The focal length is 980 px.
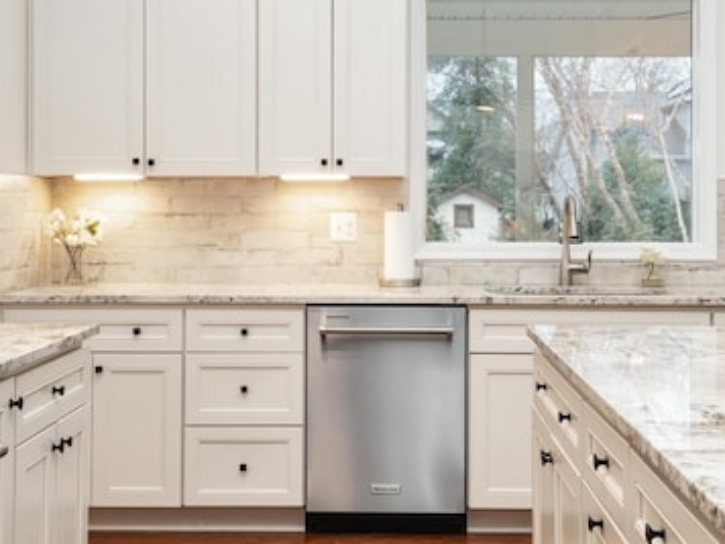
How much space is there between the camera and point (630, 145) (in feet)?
14.5

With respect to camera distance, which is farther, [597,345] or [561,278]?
[561,278]

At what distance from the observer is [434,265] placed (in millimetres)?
4350

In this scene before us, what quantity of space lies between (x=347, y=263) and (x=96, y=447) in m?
1.28

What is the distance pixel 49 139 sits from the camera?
4.08m

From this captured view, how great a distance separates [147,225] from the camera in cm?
441

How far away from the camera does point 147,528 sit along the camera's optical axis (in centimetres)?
397

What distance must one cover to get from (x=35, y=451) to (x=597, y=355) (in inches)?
53.0

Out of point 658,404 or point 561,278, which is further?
point 561,278

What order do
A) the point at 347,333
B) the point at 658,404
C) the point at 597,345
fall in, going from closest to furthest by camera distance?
the point at 658,404 < the point at 597,345 < the point at 347,333

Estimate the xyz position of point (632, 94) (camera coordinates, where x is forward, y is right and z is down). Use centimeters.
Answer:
(441, 124, -81)

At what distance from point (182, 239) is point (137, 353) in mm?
714

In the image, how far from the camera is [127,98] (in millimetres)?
4057

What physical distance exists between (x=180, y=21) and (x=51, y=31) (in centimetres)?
54

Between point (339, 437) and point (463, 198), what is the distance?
1.27 meters

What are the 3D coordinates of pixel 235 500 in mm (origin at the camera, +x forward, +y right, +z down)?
(3880, -487, 874)

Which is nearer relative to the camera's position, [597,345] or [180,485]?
[597,345]

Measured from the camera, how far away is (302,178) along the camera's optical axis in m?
4.20

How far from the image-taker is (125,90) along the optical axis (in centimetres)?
405

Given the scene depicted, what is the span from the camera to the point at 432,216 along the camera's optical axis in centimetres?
445

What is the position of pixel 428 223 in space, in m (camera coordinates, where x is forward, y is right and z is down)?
(4.45, 0.30, -0.22)

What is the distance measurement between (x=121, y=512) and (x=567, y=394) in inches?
91.5

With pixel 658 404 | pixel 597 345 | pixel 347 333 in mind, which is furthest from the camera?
pixel 347 333
